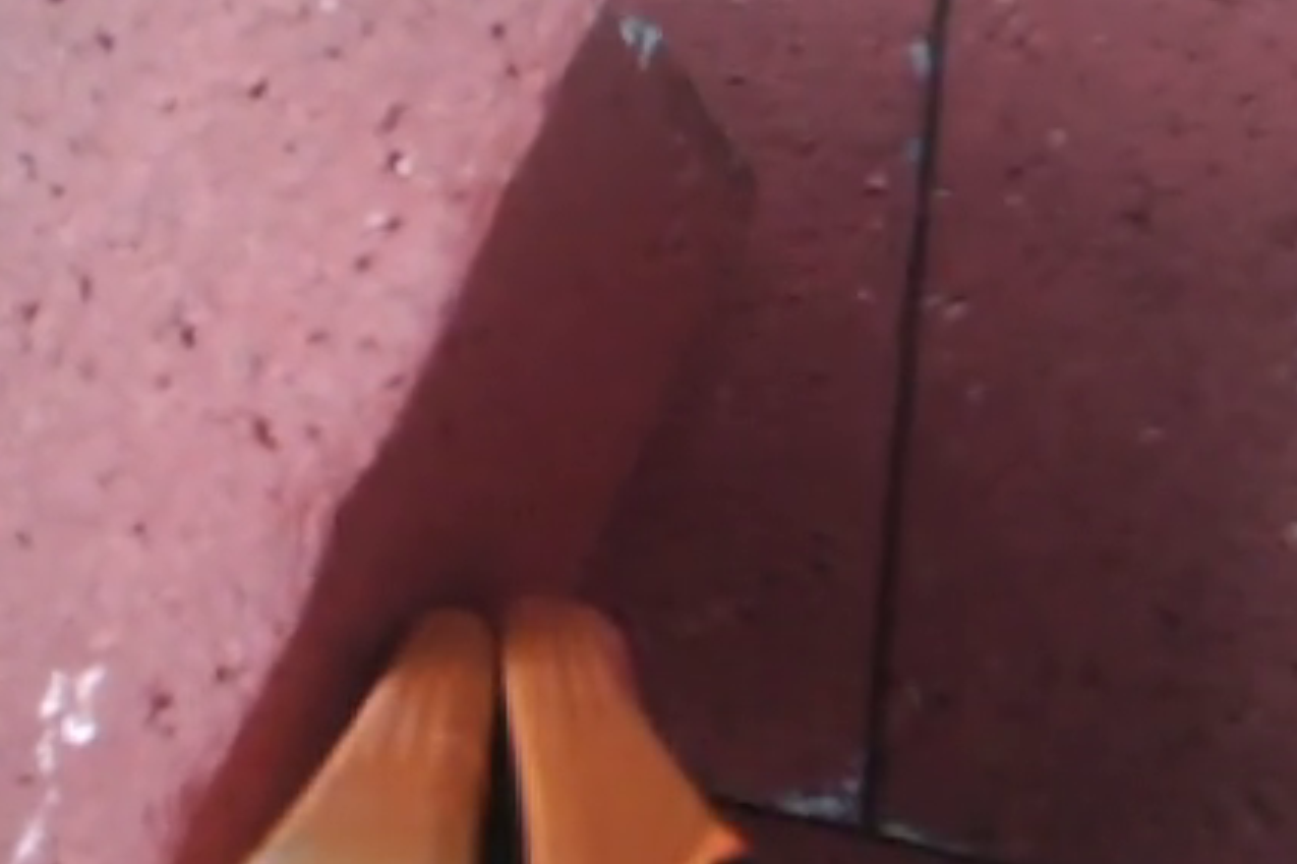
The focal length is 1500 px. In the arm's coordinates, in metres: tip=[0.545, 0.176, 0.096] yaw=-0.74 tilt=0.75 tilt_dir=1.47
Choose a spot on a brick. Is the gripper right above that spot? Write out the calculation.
Brick: pixel (1197, 648)
Spot straight below the gripper: (768, 702)
Error right in the picture ≈ 0.046 m
Error up in the picture ≈ 0.007 m
Picture right, in the arm's axes = (cos(yaw), sin(yaw)) = (cos(-0.74), sin(-0.74)) = (0.738, -0.674)
Picture up, in the arm's axes = (-sin(yaw), cos(yaw)) = (0.674, 0.738)
Move = error right * picture right + error up * picture up = 0.046 * (0.738, -0.674) + 0.007 * (0.674, 0.738) = (0.039, -0.026) m
New position = tip + move = (0.545, 0.176) + (0.039, -0.026) = (0.584, 0.150) m
Distance to move = sqrt(0.039^2 + (-0.026)^2) = 0.047 m
Lined up (within 0.02 m)? 0.047 >= 0.02, so no
